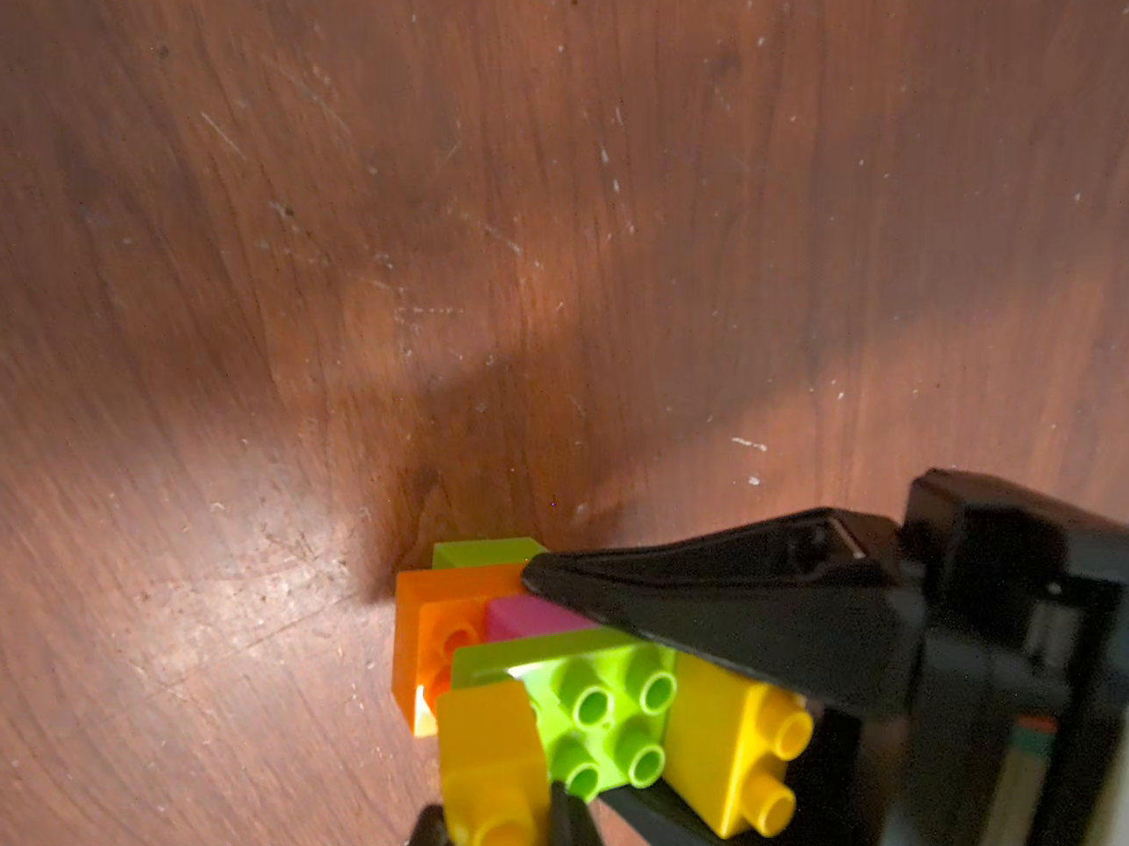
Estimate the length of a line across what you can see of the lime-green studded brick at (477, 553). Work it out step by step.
Physical span ≈ 3.2 cm
Opposite edges: (433, 556), (544, 549)
Apparent span = sqrt((544 - 433)^2 + (556 - 549)^2) = 111 px
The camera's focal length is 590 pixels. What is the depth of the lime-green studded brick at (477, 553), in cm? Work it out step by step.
Distance from the camera = focal length * physical span / apparent span = 590 * 3.2 / 111 = 17.0 cm
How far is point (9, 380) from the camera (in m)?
0.120
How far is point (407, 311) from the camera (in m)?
0.145
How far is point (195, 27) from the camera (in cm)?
11.2
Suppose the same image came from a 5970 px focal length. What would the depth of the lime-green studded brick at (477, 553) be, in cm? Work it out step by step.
Distance from the camera = focal length * physical span / apparent span = 5970 * 3.2 / 111 = 172.1 cm
